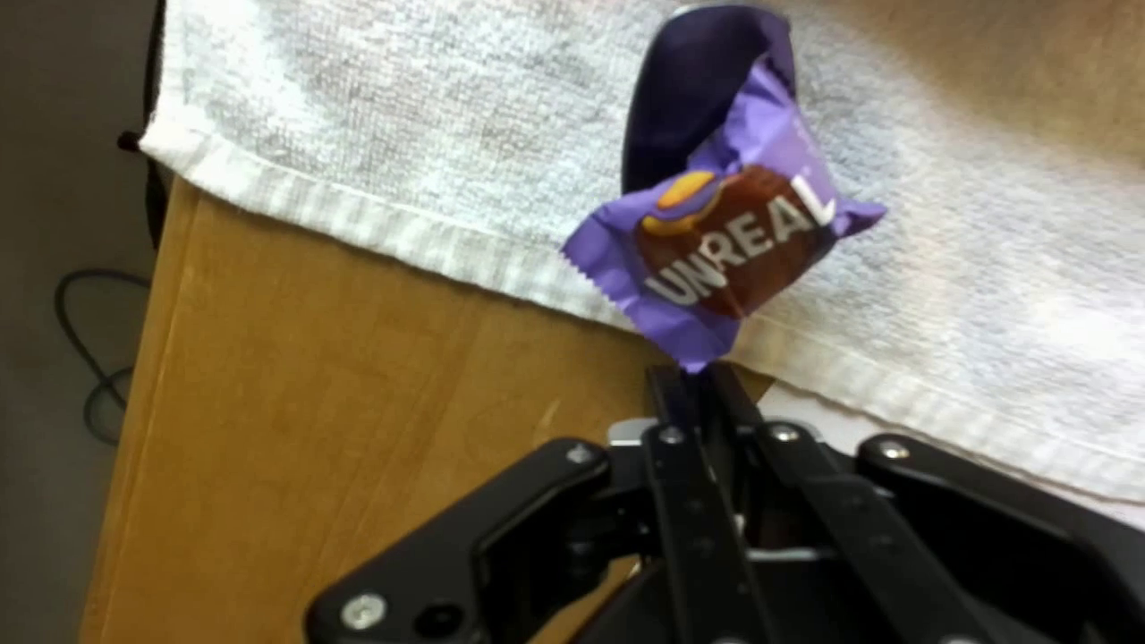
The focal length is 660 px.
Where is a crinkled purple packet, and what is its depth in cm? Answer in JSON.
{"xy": [690, 249], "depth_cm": 13.4}
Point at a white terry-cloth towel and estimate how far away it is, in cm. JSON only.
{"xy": [399, 123], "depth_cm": 17.2}
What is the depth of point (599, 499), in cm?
11.8
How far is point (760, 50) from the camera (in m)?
0.132
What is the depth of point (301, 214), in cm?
18.1
